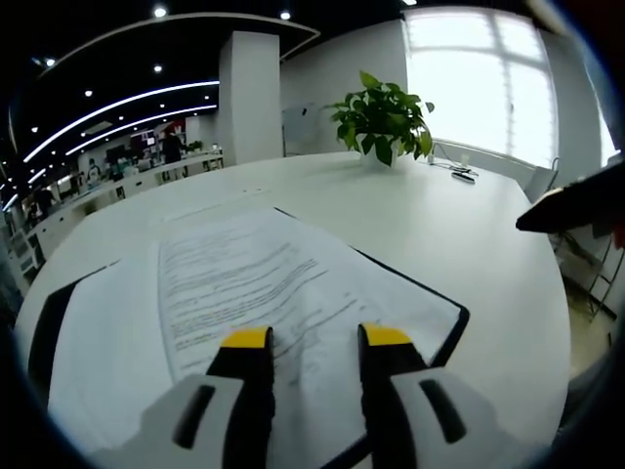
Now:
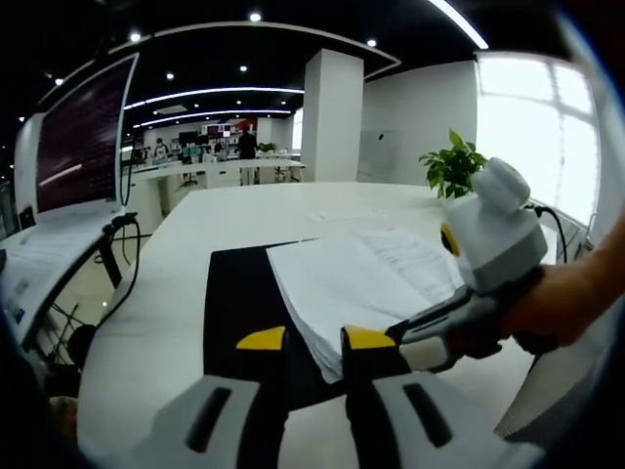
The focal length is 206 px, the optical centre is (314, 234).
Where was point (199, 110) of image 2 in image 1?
[125, 122]
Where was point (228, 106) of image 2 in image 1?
[152, 111]
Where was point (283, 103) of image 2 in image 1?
[206, 97]
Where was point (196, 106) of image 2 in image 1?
[121, 118]
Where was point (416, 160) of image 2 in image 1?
hidden
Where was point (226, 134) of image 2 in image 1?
[150, 141]
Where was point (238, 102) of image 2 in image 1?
[162, 105]
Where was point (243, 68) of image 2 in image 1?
[158, 69]
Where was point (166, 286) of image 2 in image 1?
out of view
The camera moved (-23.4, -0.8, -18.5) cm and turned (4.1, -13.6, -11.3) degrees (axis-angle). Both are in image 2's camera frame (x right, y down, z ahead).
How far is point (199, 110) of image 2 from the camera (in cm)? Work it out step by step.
In image 1: (125, 122)
Lens distortion: too large to triangulate
Estimated depth ~ 477.0 cm
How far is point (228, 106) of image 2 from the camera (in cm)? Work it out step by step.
In image 1: (152, 111)
Lens distortion: too large to triangulate
Estimated depth ~ 508.7 cm
